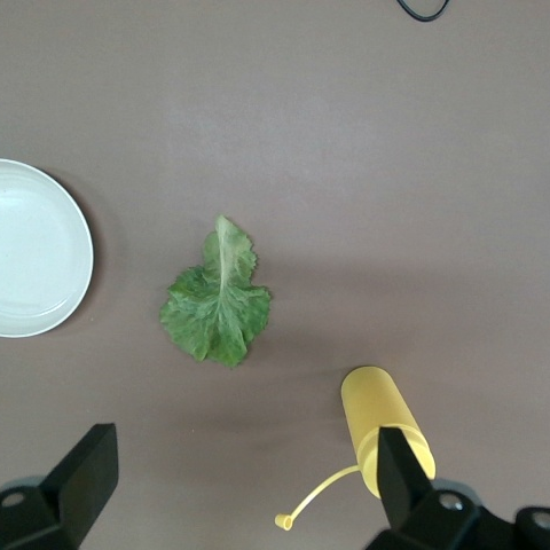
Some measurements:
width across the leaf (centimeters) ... 11.3
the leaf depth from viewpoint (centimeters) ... 50.5
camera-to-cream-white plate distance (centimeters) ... 50.4
